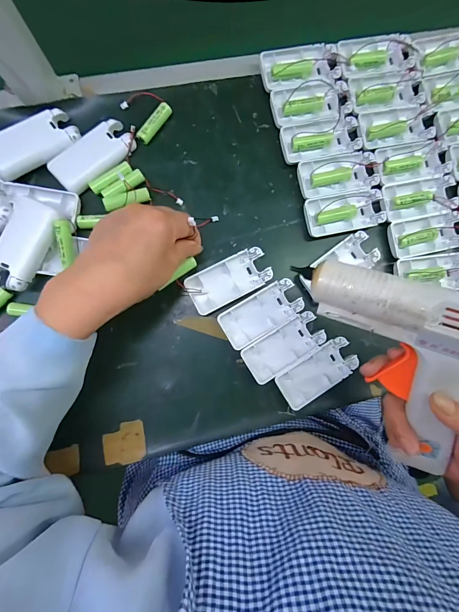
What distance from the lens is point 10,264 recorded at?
30.7 centimetres

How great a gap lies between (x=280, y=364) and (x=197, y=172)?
0.243 meters

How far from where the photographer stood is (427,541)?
20.1cm

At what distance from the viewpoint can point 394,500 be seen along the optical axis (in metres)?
0.236

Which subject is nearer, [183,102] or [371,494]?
[371,494]

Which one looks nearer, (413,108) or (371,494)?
(371,494)

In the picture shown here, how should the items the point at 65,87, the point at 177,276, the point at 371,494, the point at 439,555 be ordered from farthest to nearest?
the point at 65,87 > the point at 177,276 > the point at 371,494 > the point at 439,555

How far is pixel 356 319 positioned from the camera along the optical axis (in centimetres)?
25.5

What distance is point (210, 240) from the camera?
13.86 inches

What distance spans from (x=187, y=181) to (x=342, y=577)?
1.210ft

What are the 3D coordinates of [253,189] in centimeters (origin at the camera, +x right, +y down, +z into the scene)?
(2.9, -13.9, 36.1)

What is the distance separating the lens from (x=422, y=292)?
22.6cm

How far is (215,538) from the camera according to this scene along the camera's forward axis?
18.8 cm

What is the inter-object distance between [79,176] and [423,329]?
36.3 cm

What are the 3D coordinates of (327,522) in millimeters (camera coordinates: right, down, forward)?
(64, 142, 194)

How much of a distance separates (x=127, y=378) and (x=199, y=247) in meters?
0.167

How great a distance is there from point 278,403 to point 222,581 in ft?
0.643

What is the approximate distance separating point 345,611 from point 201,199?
35.7 cm

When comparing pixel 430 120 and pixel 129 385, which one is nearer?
pixel 129 385

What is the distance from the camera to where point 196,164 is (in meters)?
0.358

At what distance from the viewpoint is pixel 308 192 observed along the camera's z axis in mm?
356

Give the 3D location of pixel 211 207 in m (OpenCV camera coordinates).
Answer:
(-0.020, -0.115, 0.353)

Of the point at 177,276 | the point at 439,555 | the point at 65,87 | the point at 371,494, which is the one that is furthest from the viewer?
the point at 65,87
